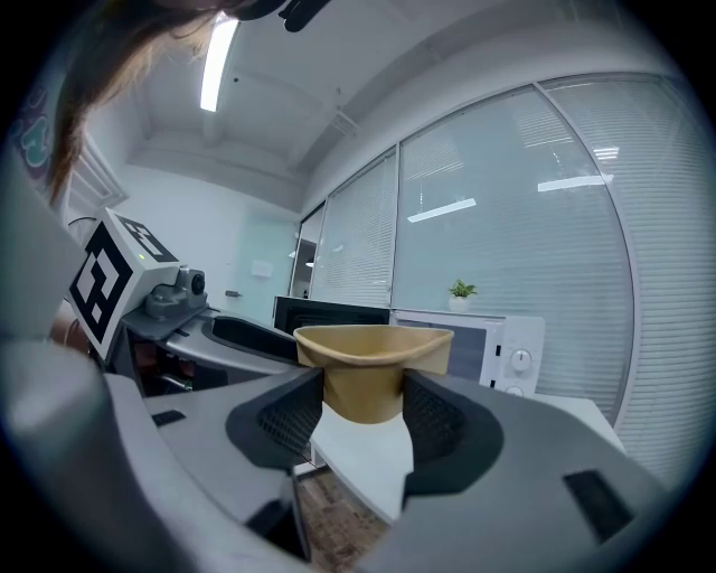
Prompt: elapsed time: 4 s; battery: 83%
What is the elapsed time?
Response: The elapsed time is 4 s.

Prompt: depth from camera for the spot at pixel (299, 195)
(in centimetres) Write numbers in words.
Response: Two hundred sixty-four centimetres

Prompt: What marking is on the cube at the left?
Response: It has a blocky black-and-white square marker pattern on its faces.

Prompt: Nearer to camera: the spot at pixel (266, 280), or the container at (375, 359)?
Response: The container at (375, 359)

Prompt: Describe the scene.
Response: This is a wide fisheye view of an indoor room with glass partitions, blinds and ceiling lights. A gripper in the foreground holds a tan cup-like container, with a white microwave and a small potted plant behind it. Another gripper-like device with a patterned cube is on the left.

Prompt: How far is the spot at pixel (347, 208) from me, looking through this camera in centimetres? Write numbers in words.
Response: One hundred fifty-two centimetres

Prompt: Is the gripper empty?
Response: No, it's holding something.

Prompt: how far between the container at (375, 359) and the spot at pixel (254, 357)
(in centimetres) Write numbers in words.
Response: Seven centimetres

